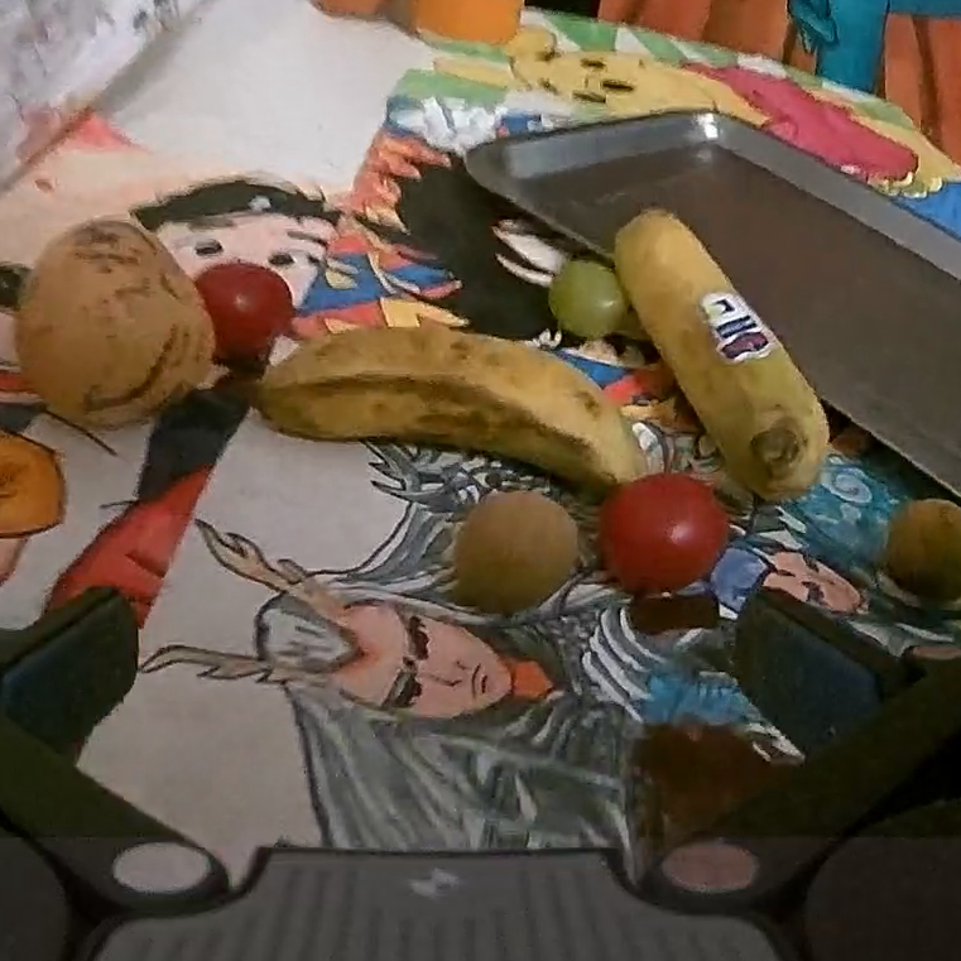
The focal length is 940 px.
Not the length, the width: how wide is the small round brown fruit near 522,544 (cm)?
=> Around 3 cm
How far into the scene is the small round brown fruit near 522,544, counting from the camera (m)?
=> Around 0.20 m
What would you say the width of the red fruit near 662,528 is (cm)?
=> Around 3 cm
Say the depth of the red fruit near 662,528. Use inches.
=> Around 8 in
